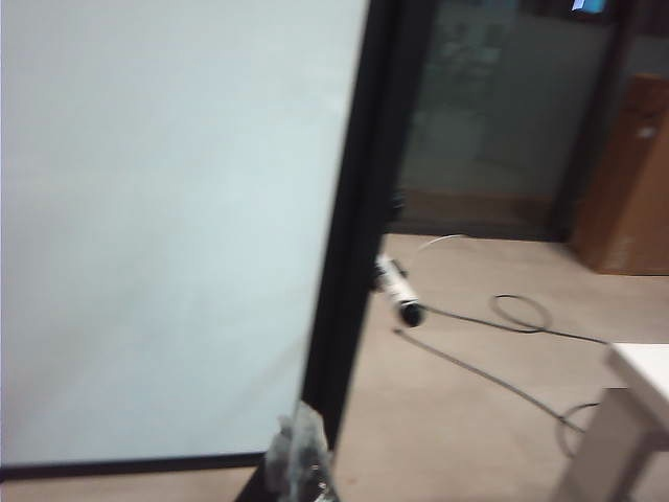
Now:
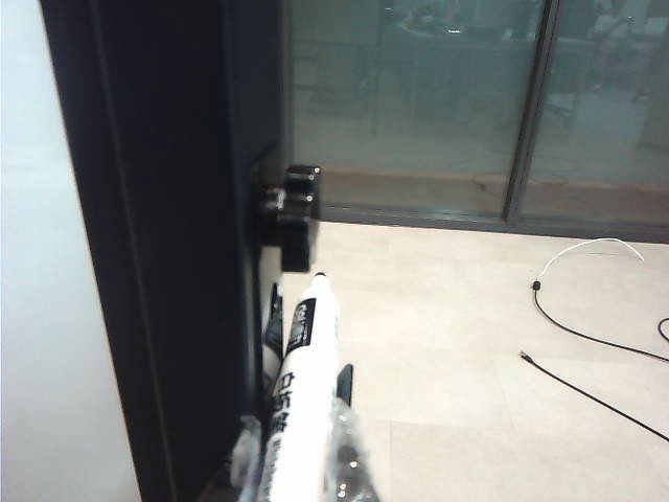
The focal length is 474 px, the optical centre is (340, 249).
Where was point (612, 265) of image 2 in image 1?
[457, 256]
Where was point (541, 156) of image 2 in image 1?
[403, 166]
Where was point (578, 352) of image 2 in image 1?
[436, 325]
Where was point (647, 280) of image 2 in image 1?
[483, 267]
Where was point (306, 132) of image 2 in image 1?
hidden
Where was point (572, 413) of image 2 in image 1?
[433, 370]
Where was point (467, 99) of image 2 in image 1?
hidden
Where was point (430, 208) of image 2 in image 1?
hidden
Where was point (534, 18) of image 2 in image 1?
hidden
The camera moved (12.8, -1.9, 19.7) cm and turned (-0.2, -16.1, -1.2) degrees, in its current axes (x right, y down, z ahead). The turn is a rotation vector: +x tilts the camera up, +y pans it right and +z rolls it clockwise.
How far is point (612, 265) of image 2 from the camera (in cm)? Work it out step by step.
Same point in image 1: (457, 256)
Lens distortion: small
Corrected for the turn = (457, 256) rotated by (0.2, 16.1, 1.2) degrees = (613, 259)
Parallax in y = 259 - 265 = -6 px, too small to triangulate
Depth ~ 202.8 cm
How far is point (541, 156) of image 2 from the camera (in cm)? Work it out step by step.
Same point in image 1: (403, 166)
Lens distortion: small
Corrected for the turn = (403, 166) rotated by (0.2, 16.1, 1.2) degrees = (550, 160)
Parallax in x = 550 - 541 = 9 px, too small to triangulate
Depth ~ 203.1 cm
